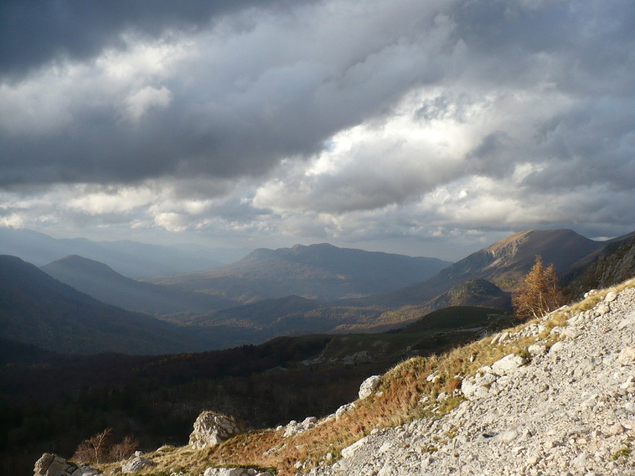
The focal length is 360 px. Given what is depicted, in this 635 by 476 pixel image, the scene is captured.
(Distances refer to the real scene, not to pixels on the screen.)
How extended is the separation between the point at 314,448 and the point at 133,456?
1832 centimetres

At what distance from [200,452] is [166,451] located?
206 inches

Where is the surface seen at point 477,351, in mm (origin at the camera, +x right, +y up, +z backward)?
(8822, -6255, -19625)

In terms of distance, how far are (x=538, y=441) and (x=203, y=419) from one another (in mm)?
23931

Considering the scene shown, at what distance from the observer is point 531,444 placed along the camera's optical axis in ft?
35.0

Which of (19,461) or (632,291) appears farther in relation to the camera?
(19,461)

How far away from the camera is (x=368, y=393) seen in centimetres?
2209

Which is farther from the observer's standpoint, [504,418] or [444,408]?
[444,408]

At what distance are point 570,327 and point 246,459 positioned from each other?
18817 millimetres

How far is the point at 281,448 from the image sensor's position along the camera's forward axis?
20672 millimetres

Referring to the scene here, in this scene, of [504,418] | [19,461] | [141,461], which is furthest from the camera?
[19,461]

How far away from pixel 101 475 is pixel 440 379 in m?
23.4

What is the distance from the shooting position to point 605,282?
77188mm

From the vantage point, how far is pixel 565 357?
15273mm

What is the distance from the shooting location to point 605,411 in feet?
35.4

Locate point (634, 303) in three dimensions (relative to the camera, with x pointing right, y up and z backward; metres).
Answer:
(15.25, -3.16, -17.11)

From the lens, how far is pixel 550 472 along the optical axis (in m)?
9.31

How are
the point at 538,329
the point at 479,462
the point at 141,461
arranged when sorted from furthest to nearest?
the point at 141,461 → the point at 538,329 → the point at 479,462

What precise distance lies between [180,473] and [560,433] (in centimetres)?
1974

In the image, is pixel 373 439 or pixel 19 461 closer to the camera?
pixel 373 439

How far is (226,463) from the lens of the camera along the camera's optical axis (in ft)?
67.6

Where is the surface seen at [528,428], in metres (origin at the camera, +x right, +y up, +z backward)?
(6.91, -6.25, -11.64)

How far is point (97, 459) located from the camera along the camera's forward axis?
38.3m
